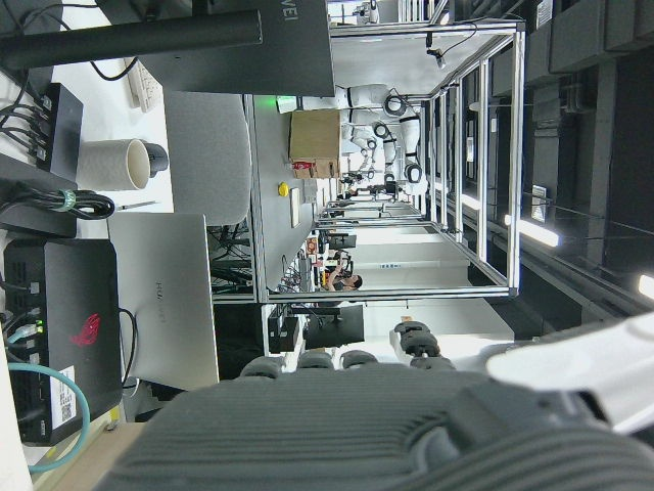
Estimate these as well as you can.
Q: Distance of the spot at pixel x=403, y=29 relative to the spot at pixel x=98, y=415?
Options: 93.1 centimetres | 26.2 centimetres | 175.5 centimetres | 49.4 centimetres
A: 175.5 centimetres
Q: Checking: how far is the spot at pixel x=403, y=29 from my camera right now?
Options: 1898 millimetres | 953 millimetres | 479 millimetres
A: 1898 millimetres
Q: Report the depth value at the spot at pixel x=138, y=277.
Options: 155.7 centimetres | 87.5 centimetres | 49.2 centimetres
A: 87.5 centimetres
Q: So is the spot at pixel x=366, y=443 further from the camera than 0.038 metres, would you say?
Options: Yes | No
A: Yes
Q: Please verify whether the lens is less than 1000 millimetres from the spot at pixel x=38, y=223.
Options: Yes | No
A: Yes
